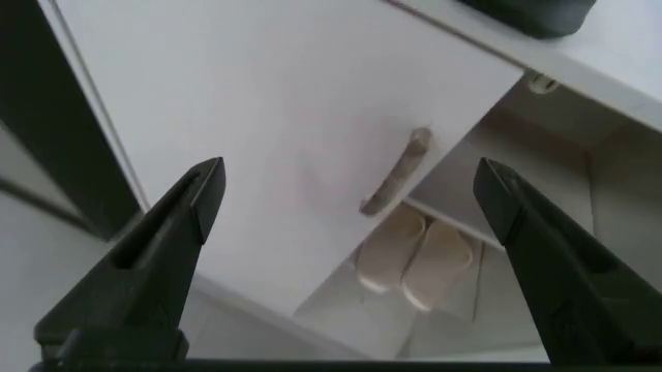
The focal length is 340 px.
From the viewpoint of this photo, the spot at pixel 126,194 is 32.6 inches away.
The spot at pixel 235,349 appears at a camera distance of 29.3 inches.
The spot at pixel 317,303 lies at roughly 28.1 inches from the camera.
